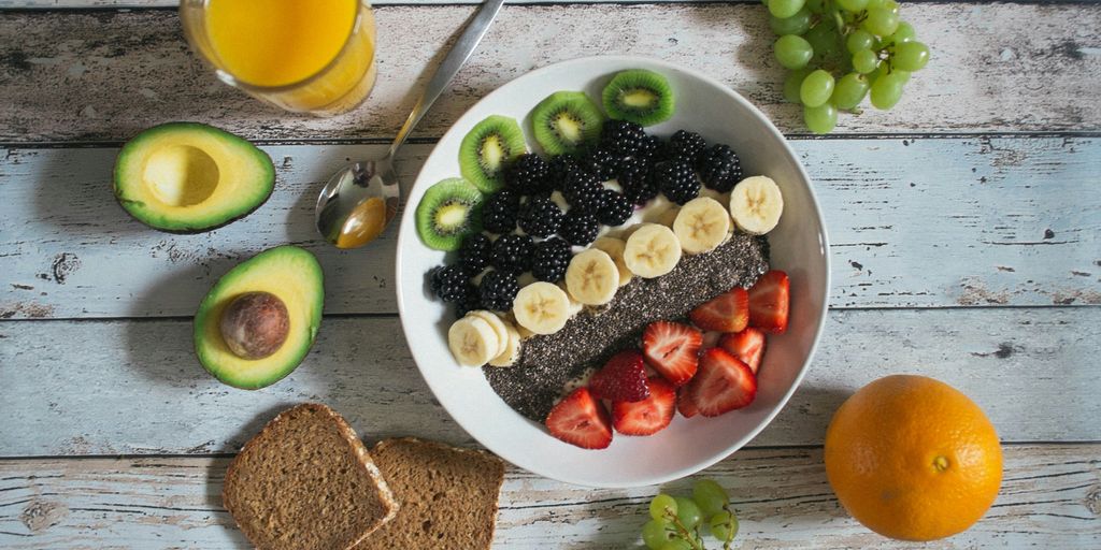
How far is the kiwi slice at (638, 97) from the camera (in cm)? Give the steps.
Edge pixels: (601, 97), (675, 97)
Real size ≈ 3.9 cm
Size in pixels = 675 - 601 = 74 px
Focal length ≈ 1350 px
Distance from the camera = focal length * real size / size in pixels = 1350 * 3.9 / 74 = 71.1 cm
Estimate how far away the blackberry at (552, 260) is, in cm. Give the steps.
Edge pixels: (553, 237), (552, 283)
Real size ≈ 2.4 cm
Size in pixels = sqrt((553 - 552)^2 + (283 - 237)^2) = 46 px
Distance from the camera = focal length * real size / size in pixels = 1350 * 2.4 / 46 = 70.4 cm
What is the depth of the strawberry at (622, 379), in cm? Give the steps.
Edge pixels: (590, 379), (648, 379)
Real size ≈ 3.0 cm
Size in pixels = 648 - 590 = 58 px
Distance from the camera = focal length * real size / size in pixels = 1350 * 3.0 / 58 = 69.8 cm
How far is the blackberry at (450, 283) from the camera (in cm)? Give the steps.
Edge pixels: (429, 283), (471, 283)
Real size ≈ 2.2 cm
Size in pixels = 471 - 429 = 42 px
Distance from the camera = focal length * real size / size in pixels = 1350 * 2.2 / 42 = 70.7 cm
